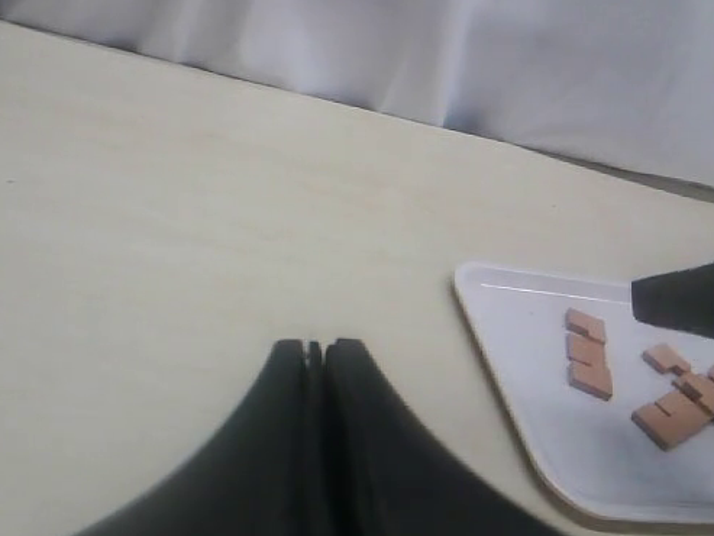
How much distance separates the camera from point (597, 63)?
About 0.698 meters.

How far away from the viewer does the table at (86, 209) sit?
About 0.448 meters.

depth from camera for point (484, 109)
About 0.725 meters.

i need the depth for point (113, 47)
About 0.648 meters.

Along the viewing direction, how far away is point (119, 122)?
About 0.543 meters.

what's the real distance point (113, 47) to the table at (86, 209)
About 0.266 meters.

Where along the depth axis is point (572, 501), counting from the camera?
About 0.372 meters.

